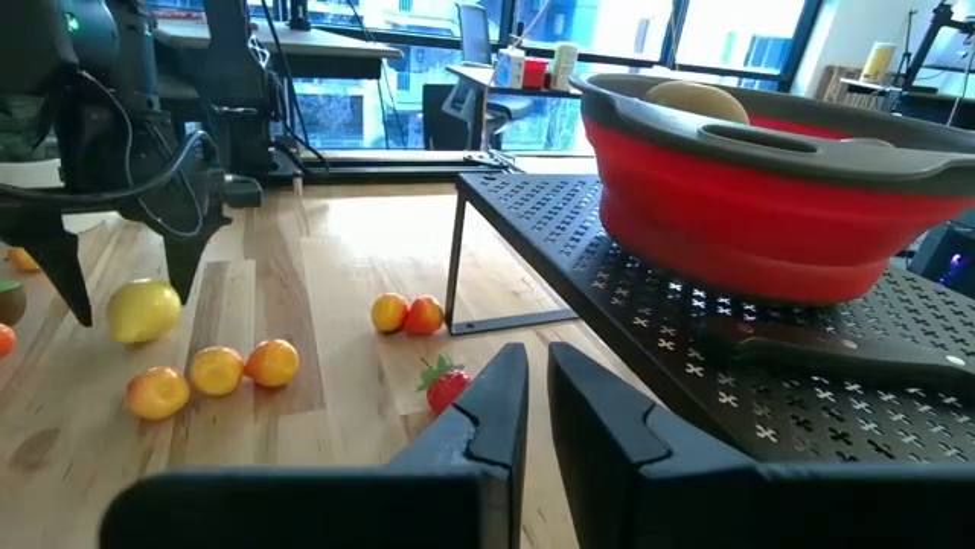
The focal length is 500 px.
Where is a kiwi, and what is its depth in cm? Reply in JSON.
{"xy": [695, 98], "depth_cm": 26.5}
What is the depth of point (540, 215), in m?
0.297
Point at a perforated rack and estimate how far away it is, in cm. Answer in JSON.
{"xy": [794, 417], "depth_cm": 15.8}
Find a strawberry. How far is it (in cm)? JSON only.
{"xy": [445, 380], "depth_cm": 32.2}
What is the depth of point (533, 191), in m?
0.339
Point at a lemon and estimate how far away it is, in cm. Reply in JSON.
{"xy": [143, 304], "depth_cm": 34.3}
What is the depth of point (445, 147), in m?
3.400
